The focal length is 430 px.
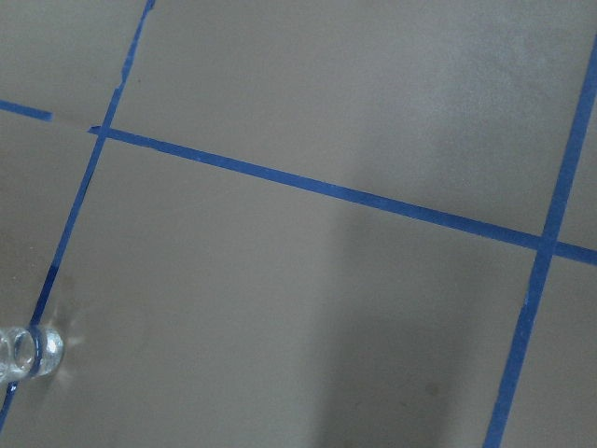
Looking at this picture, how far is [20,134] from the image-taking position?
0.454 meters

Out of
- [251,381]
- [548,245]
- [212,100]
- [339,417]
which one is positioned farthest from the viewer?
[212,100]

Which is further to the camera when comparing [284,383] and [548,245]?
[284,383]

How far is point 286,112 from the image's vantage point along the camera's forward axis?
0.373 m

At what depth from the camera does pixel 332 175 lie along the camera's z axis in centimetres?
35.4

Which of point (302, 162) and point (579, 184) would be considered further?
point (302, 162)

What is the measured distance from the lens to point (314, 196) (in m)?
0.355

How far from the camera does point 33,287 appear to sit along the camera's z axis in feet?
1.373

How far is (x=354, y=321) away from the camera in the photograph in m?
0.331

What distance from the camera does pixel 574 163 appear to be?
1.005ft

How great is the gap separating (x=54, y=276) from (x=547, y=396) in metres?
0.425

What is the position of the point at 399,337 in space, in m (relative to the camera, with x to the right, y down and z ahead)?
(0.074, 0.085, 0.320)

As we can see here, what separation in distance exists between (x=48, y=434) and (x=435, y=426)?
0.337 m

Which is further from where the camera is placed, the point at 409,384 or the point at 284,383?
the point at 284,383

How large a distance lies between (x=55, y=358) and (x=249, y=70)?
31.4cm

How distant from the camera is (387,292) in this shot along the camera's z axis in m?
0.327

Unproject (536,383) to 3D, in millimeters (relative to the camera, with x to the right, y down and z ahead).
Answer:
(161, 109, 292)

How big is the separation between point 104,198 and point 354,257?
24.6 centimetres

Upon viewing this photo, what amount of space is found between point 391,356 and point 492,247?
10.8 centimetres

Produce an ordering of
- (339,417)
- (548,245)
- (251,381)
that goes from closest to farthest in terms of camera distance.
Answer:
(548,245) < (339,417) < (251,381)

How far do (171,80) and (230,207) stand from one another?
143 mm

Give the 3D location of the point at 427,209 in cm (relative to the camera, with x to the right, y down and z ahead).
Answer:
(9.8, -1.0, 32.9)

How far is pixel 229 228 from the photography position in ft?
1.217
